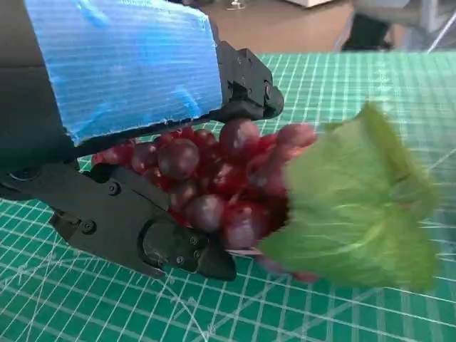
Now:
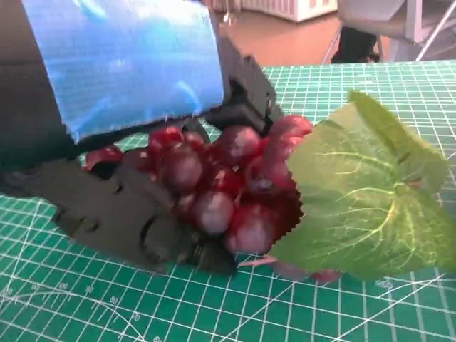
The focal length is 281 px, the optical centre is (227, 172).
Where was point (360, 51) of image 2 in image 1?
[373, 38]
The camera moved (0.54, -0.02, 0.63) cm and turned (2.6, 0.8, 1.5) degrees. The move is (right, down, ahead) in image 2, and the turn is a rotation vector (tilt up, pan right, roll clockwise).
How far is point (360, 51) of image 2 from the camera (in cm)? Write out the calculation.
Match in image 1: (373, 38)
Lens distortion: small
Corrected for the turn = (373, 38) rotated by (-2.6, -0.8, -1.5) degrees = (362, 51)
Parallax in x = 362 - 360 = 2 px, too small to triangulate
Estimated depth ≈ 169.3 cm
